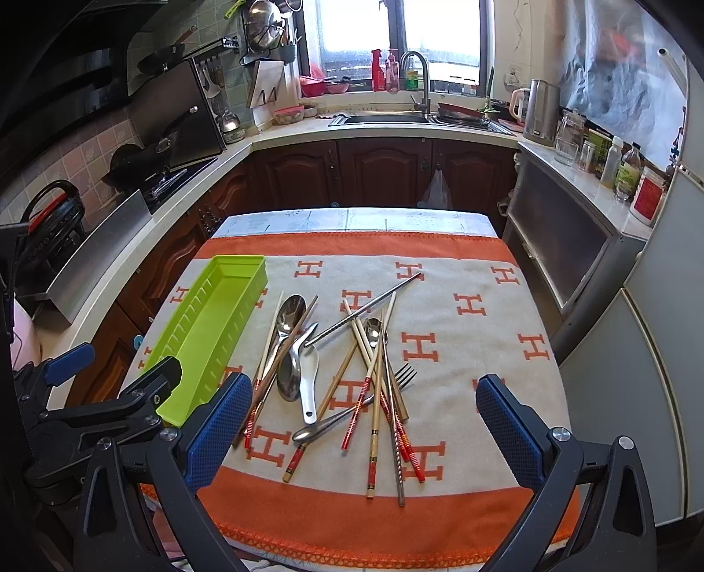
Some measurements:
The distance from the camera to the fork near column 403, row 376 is 322 mm.
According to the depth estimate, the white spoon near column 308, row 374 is 319 mm from the camera.
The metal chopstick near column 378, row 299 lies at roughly 399 mm from the camera.
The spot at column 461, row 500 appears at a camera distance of 213 mm.
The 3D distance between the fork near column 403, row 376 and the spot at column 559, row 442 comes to 265 mm.
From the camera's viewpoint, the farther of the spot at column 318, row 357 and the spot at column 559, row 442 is the spot at column 318, row 357.
